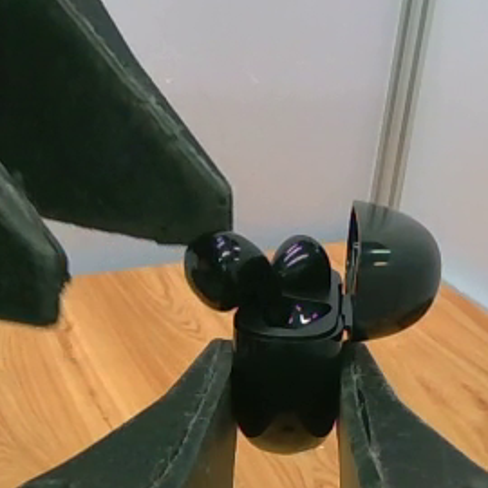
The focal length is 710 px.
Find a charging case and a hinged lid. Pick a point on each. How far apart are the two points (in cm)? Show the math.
Charging case: at (290, 402), depth ≈ 12.4 cm
Hinged lid: at (394, 268), depth ≈ 12.5 cm
Gap across the image ≈ 3.0 cm
Depth gap = 12.5 − 12.4 = 0.1 cm
Distance = √(gap across the image² + depth gap²) = √(3.0² + 0.1²) = 3.0 cm
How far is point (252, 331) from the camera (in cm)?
12.4
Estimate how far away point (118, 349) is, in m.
0.658
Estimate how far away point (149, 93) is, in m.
0.144
